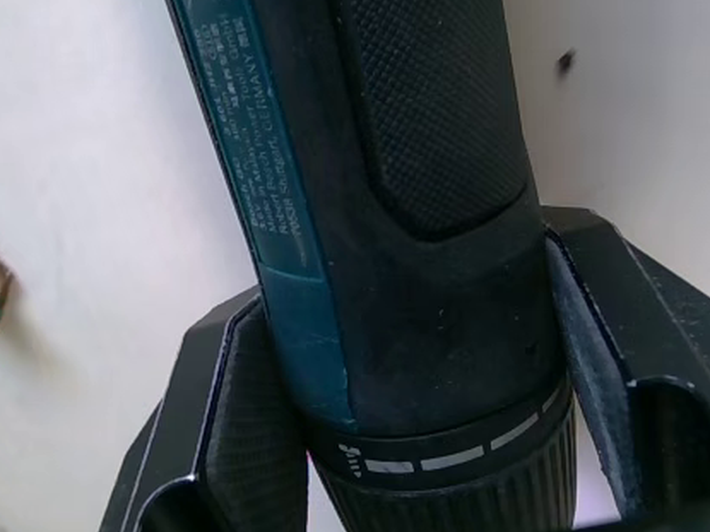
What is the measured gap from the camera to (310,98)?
6.3 centimetres

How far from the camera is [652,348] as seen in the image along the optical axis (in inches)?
2.47

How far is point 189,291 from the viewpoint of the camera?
0.129m

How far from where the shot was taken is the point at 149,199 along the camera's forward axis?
0.124 metres

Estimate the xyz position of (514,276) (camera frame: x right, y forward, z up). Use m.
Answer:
(0.018, 0.074, -0.001)

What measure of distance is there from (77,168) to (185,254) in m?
0.028

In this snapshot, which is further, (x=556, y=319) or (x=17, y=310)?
(x=17, y=310)

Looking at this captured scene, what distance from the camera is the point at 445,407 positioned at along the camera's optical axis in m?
0.077

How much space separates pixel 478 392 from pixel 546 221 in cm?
3.3

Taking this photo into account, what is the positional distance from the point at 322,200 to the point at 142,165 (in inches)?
2.60

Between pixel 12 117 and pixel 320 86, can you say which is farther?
pixel 12 117

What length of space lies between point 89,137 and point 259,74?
7.4 cm

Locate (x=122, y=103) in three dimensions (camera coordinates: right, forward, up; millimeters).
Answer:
(-41, 117, 29)

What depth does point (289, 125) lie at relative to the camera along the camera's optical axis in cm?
6.4

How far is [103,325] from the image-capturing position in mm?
146

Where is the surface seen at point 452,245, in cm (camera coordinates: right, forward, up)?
(1.0, 7.0, 0.2)

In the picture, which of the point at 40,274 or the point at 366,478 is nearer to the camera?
the point at 366,478

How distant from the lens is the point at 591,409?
0.074 meters

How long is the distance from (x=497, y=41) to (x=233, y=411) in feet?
0.155

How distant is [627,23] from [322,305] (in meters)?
0.053

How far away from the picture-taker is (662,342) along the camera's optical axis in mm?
63
